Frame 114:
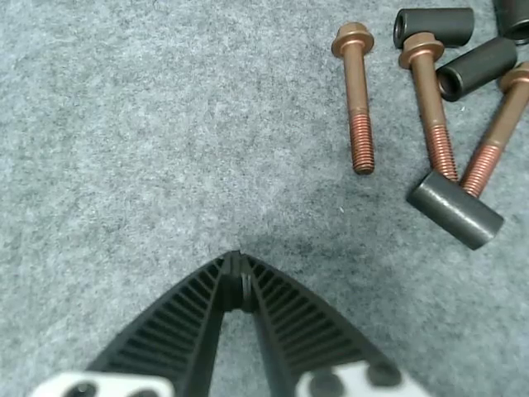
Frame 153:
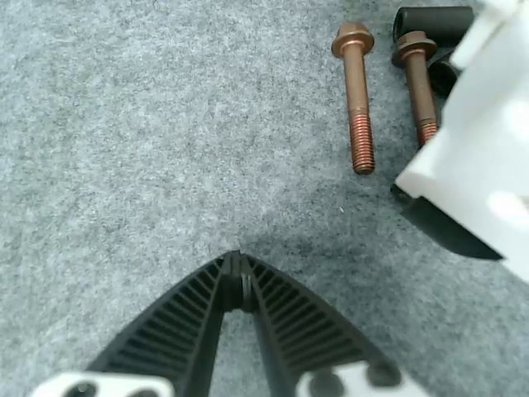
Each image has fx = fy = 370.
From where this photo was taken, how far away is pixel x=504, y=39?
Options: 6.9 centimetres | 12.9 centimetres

6.9 centimetres

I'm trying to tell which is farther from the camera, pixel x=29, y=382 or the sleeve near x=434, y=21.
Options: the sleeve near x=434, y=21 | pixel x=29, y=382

the sleeve near x=434, y=21

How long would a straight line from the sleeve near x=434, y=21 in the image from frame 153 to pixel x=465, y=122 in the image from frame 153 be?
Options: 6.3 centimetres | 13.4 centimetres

13.4 centimetres

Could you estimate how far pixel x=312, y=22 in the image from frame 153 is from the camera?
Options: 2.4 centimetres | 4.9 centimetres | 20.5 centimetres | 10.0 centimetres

20.5 centimetres

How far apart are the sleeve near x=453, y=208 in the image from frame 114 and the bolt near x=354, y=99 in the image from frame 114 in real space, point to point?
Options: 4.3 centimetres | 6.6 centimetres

6.6 centimetres

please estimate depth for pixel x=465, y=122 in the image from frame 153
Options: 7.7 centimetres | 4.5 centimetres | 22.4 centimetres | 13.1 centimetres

7.7 centimetres

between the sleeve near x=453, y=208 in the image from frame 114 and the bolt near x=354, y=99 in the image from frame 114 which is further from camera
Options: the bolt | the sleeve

the bolt

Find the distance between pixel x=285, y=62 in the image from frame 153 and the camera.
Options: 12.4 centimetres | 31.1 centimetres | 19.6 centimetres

19.6 centimetres

